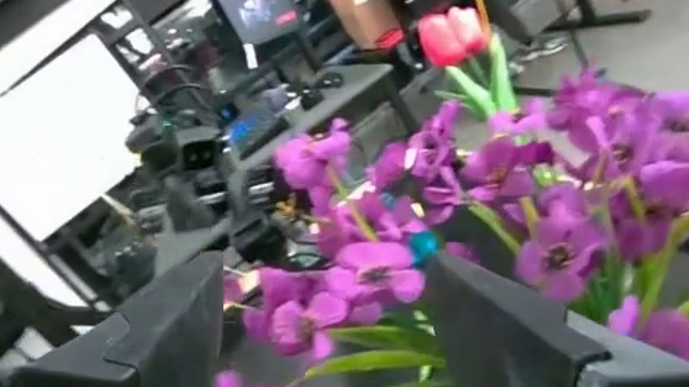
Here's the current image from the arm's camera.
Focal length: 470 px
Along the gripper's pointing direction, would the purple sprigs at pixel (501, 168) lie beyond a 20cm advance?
No.
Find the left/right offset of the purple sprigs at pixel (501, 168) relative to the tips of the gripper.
Right 0.079m.
